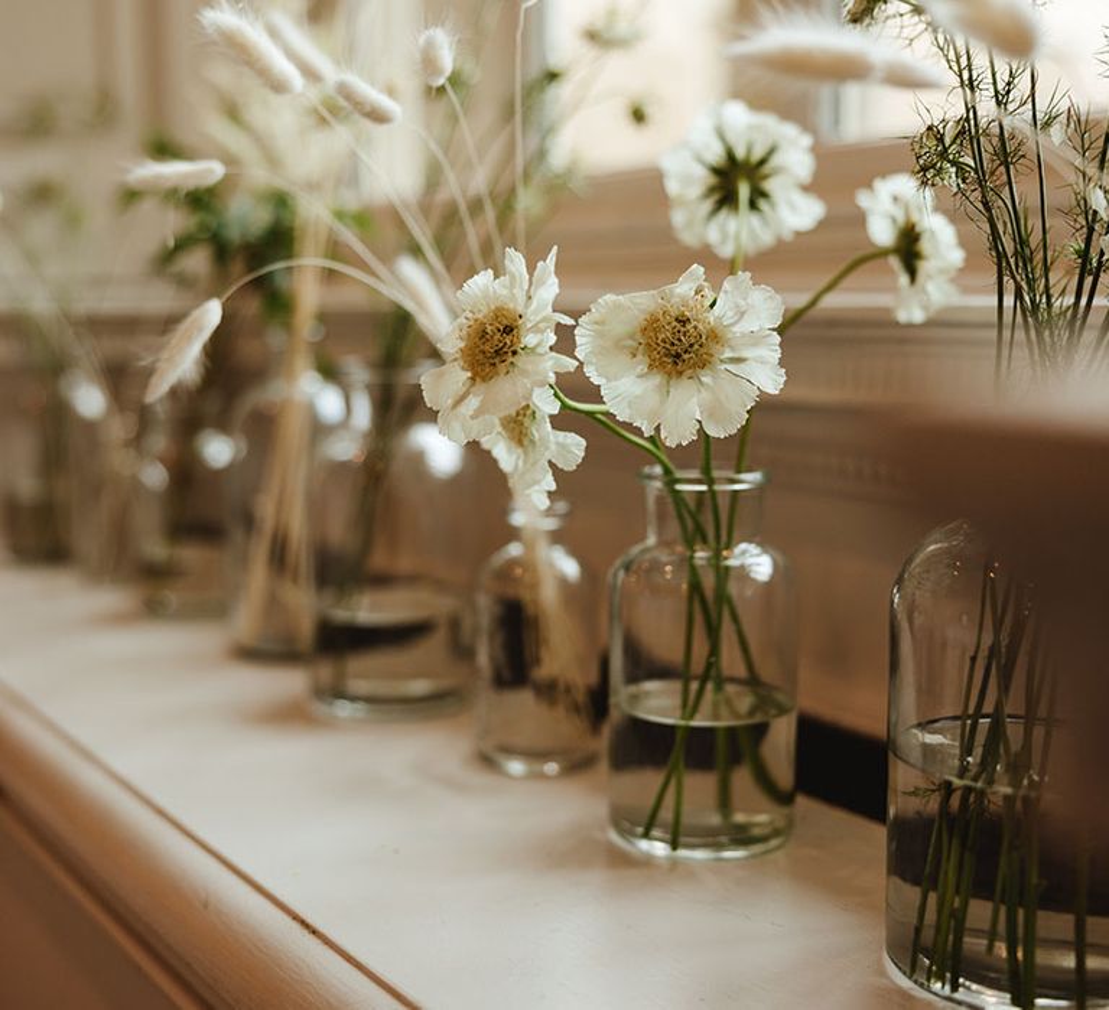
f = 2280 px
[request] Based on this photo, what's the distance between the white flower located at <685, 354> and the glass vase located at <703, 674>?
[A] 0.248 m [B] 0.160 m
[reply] B
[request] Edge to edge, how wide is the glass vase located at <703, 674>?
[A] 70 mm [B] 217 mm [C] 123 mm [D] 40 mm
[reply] A
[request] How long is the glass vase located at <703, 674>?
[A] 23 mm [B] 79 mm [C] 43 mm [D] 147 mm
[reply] D
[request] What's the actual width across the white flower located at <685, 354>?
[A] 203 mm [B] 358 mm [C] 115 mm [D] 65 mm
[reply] D
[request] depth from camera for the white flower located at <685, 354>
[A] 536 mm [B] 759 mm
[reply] B
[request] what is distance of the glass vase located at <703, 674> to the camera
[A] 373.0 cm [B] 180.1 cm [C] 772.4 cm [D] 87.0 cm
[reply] D
